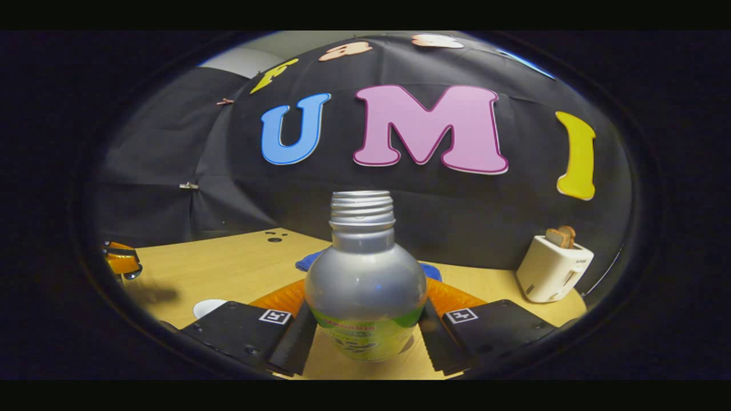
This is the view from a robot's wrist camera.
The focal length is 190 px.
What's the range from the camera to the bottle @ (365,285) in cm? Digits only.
7.5

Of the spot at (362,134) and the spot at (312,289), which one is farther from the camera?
spot at (362,134)

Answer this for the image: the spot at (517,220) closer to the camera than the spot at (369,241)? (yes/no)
no

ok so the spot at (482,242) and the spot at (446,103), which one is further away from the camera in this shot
spot at (482,242)

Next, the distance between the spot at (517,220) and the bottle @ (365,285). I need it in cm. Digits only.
48.6

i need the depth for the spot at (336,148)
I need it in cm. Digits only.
47.6

